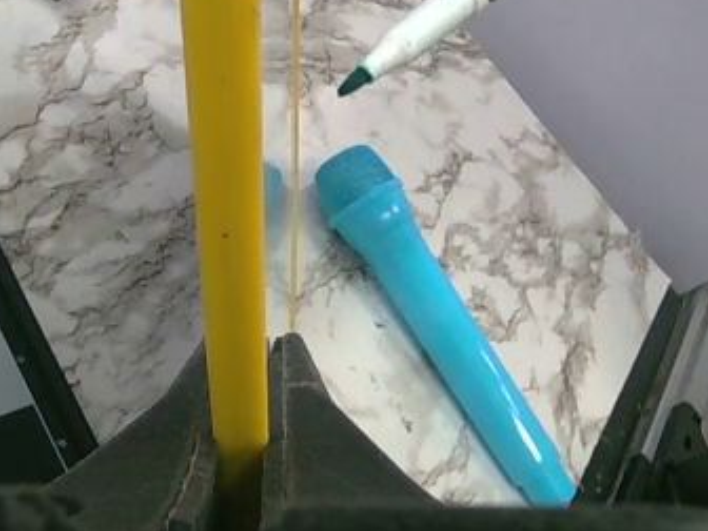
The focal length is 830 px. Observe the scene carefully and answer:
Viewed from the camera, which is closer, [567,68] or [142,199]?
[142,199]

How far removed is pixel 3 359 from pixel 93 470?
0.24 metres

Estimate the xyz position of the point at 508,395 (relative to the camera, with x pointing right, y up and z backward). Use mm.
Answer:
(87, -74, -478)

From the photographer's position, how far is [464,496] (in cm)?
45.5

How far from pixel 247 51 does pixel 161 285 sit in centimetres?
33.5

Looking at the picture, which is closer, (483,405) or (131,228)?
(131,228)

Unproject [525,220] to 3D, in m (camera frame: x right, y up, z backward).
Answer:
(0.135, 0.036, -0.664)

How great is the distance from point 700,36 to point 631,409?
34.2 cm

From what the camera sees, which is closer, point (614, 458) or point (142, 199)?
point (142, 199)

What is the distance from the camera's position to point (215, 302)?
0.08 metres

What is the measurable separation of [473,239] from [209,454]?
1.702 feet

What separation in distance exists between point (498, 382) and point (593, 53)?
0.43 m

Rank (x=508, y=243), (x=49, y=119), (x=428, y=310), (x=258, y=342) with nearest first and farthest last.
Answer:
(x=258, y=342) → (x=49, y=119) → (x=428, y=310) → (x=508, y=243)

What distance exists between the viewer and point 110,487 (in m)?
0.08

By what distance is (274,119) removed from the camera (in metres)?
0.51

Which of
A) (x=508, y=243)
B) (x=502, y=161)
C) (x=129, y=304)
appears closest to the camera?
(x=129, y=304)

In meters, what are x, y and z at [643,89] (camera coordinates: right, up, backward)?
(0.266, 0.163, -0.778)

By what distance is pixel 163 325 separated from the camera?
0.38 meters

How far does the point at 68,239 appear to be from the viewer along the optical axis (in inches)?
14.52

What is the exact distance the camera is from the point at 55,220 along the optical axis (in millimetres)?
370

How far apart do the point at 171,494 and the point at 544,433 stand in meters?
0.44

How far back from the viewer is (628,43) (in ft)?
2.52

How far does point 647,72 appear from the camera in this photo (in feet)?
2.53
